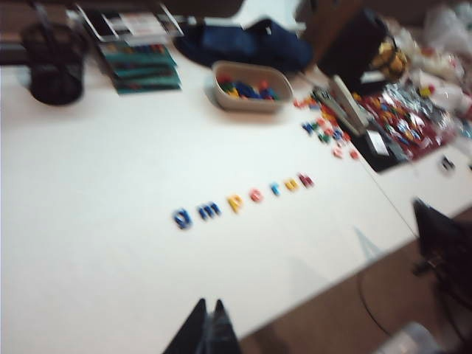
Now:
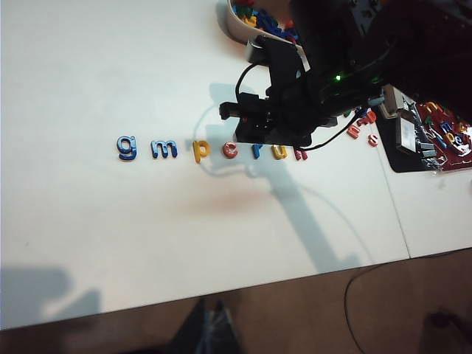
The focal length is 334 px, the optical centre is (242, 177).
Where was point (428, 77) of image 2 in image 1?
moved
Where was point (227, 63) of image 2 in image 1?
[226, 130]
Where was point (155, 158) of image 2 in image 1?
[204, 220]
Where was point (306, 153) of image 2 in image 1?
[310, 179]
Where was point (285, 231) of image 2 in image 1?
[320, 246]
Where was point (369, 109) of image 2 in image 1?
[343, 132]
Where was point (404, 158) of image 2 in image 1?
[381, 161]
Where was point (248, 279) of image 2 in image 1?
[308, 293]
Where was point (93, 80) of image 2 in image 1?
[138, 173]
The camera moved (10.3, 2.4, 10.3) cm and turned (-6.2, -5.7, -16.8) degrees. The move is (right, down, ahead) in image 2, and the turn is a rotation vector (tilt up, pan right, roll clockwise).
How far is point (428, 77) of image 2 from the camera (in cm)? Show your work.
Same point in image 1: it moved, so can't triangulate
Depth by eye: about 23.5 cm
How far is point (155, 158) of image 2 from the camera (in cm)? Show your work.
Same point in image 1: (204, 220)
Lens distortion: small
Corrected for the turn = (204, 220) rotated by (6.2, 5.7, 16.8) degrees = (232, 176)
Disparity in x = 232 - 155 = 77 px
Pixels from centre = 232 - 242 = -10 px
Depth = (focal length * move right - pixels from centre * move ahead) / disparity = (334 * 10.3 - (-10) * 10.3) / 77 = (3440.2 - (-103)) / 77 = 3543.2 / 77 = 46.0 cm
